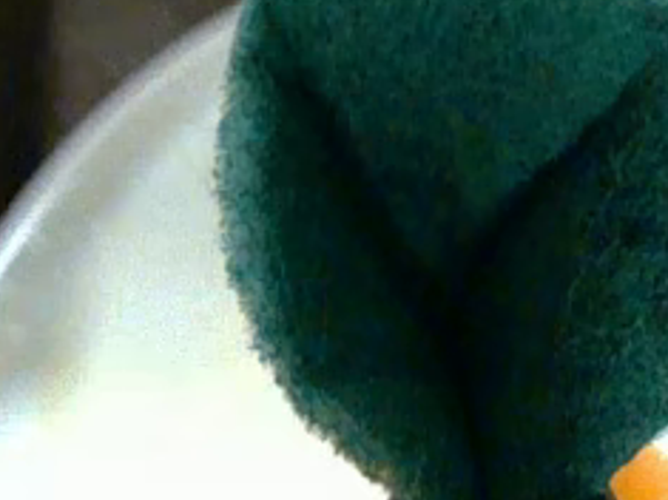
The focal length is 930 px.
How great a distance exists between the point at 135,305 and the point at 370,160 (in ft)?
0.294

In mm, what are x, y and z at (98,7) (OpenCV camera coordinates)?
(-36, -39, 151)

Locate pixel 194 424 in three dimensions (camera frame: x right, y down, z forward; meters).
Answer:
(-0.022, 0.029, 0.164)

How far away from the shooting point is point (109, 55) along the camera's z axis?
15.3 centimetres

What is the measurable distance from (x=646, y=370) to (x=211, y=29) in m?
0.102

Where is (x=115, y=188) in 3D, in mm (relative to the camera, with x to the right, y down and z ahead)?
(-34, -10, 156)

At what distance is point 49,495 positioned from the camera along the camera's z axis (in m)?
0.165

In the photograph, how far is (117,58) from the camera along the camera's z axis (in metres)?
0.153

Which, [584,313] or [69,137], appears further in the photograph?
[69,137]

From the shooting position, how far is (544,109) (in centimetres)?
7.3

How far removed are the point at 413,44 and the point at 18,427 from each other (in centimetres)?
11.4

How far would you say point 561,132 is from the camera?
7.4 cm

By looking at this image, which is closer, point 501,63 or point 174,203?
point 501,63

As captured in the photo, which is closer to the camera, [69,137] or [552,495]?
[552,495]

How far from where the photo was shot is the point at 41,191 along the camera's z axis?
157 mm

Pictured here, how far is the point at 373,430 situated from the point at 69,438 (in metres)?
0.102

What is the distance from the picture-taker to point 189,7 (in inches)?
5.98

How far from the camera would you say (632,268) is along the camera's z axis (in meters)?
0.071

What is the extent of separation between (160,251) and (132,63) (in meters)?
0.031

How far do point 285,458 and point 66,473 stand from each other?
35mm

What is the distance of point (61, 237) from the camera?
158 mm
